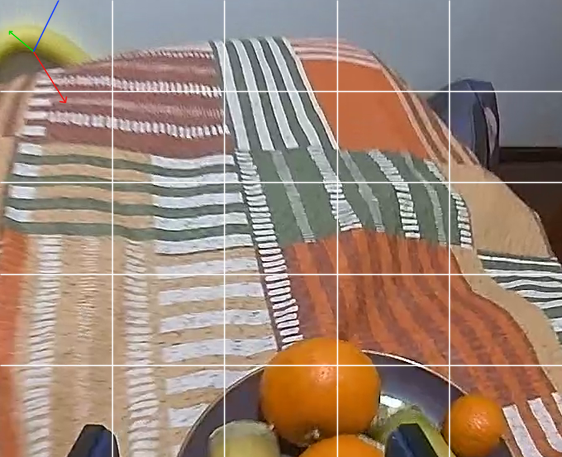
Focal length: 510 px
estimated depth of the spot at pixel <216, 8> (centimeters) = 119.1
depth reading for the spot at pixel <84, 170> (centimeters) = 39.9
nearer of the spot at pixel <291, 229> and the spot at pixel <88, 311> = spot at pixel <88, 311>
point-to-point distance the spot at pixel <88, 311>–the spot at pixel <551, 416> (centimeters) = 32.0
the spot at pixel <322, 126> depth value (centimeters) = 52.7
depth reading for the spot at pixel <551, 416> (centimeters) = 29.3
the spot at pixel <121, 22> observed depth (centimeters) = 111.9
